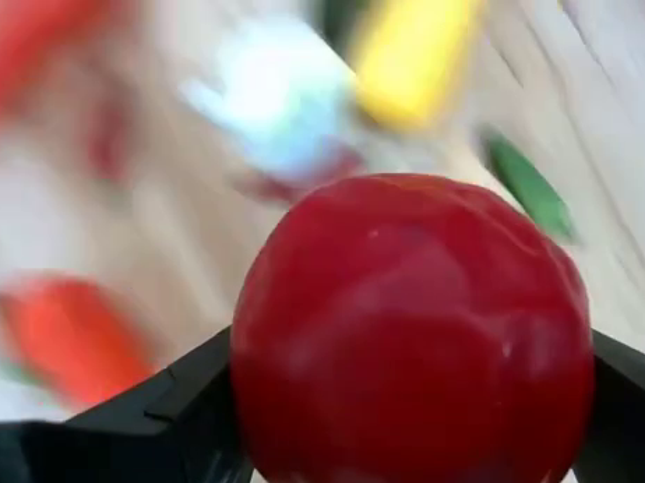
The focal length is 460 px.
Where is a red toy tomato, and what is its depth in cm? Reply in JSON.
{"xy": [413, 377], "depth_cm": 6.3}
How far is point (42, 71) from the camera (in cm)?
21.7
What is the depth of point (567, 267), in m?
0.078
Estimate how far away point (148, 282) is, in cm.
22.5
